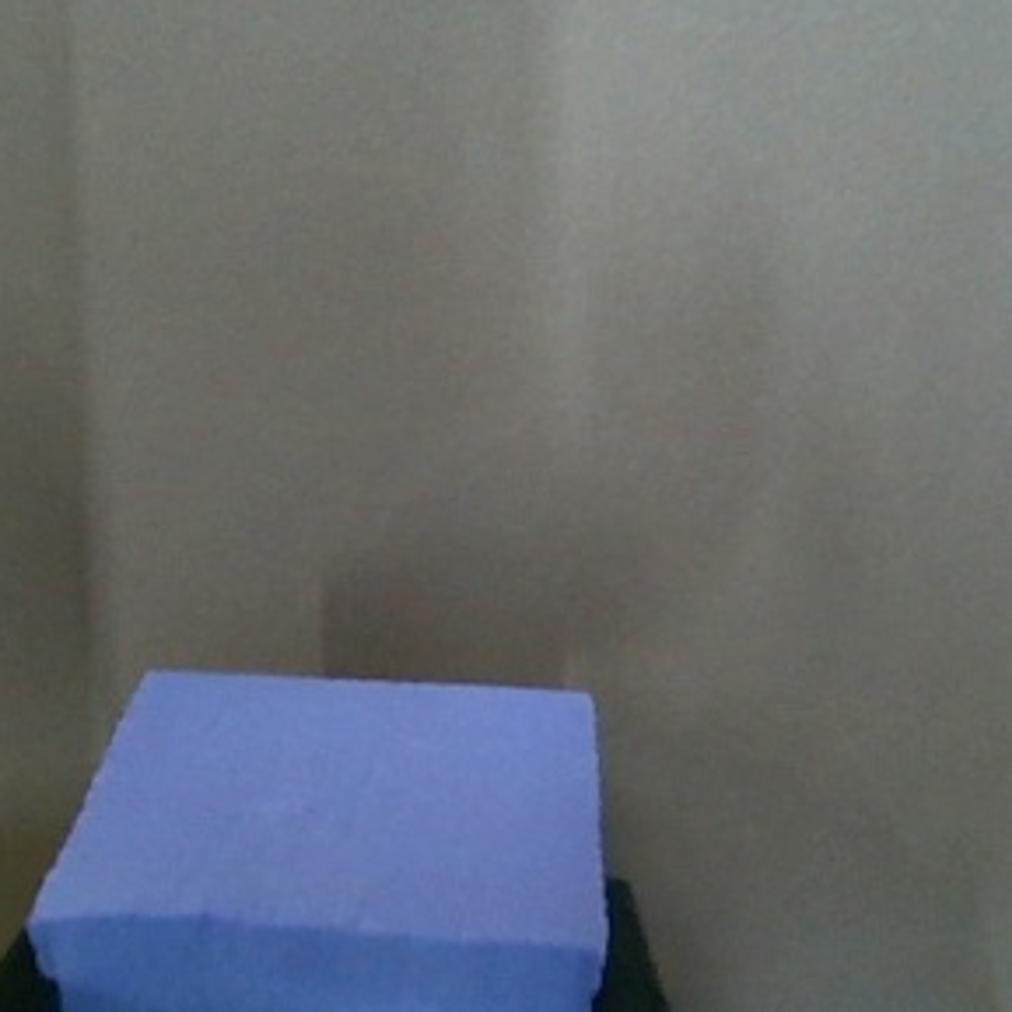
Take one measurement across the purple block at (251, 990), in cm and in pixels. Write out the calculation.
Actual span ≈ 5.1 cm
Edges: (64, 990), (593, 990)
Span in the image = 593 − 64 = 529 px
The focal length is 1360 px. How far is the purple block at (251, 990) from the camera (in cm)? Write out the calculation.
Distance from the camera = focal length × actual span ÷ span in the image = 1360 × 5.1 ÷ 529 = 13.1 cm
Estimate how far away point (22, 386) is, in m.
0.191
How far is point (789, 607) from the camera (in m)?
0.191
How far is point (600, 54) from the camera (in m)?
0.173
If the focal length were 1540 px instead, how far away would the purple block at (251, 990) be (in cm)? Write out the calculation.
Distance from the camera = focal length × actual span ÷ span in the image = 1540 × 5.1 ÷ 529 = 14.8 cm
